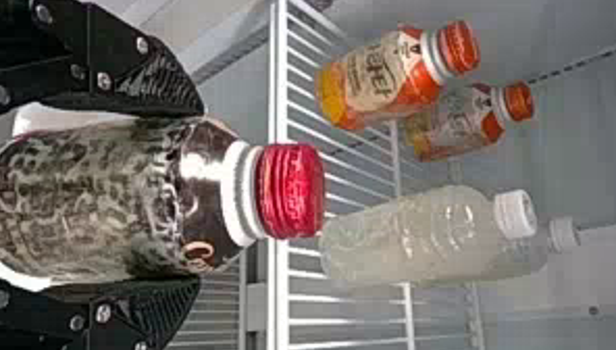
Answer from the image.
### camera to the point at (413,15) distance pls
Approx. 43.9 cm.

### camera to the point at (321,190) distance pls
Approx. 18.7 cm.

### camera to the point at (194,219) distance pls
Approx. 16.6 cm.

